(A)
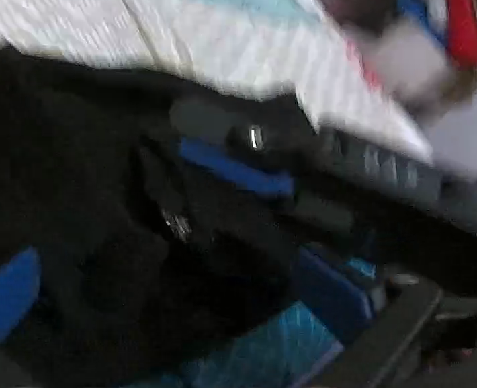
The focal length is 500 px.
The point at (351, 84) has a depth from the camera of 0.702 meters.
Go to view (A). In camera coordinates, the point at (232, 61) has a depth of 0.518 meters.
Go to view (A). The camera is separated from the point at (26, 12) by 0.348 meters.
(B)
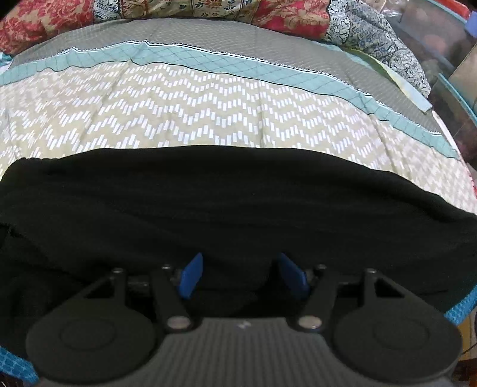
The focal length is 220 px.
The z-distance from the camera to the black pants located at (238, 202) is 0.163 meters.
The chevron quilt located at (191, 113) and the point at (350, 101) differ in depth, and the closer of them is the chevron quilt located at (191, 113).
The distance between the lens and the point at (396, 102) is 0.440 meters.
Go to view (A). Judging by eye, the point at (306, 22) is 0.739 meters from the camera.
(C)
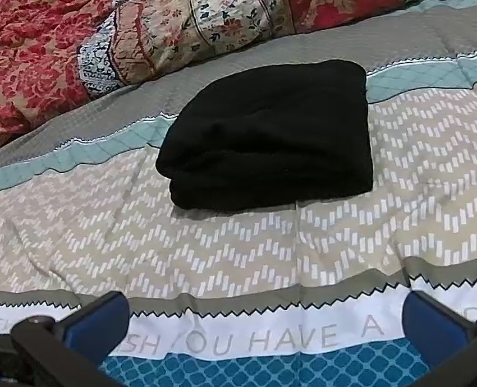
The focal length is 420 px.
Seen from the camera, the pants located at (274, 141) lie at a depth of 0.361 meters.
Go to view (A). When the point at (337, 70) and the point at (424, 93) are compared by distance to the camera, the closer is the point at (337, 70).
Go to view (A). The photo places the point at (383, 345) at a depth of 0.077 meters.
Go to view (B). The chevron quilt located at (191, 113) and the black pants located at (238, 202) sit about 0.149 meters from each other.
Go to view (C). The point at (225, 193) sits 0.402 meters from the camera.
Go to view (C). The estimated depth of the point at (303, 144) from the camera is 0.353 meters.
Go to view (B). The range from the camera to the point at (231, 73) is 0.309 meters.
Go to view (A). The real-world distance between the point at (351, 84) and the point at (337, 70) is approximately 0.029 meters.
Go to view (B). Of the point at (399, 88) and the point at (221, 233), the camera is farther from the point at (399, 88).
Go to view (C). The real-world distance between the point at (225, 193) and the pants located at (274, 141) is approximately 0.074 meters.
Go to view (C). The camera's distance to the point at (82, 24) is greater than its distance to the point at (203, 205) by 0.541 meters.
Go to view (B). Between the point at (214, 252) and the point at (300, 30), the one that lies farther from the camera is the point at (300, 30).
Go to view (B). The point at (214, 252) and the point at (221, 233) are 0.015 meters apart.
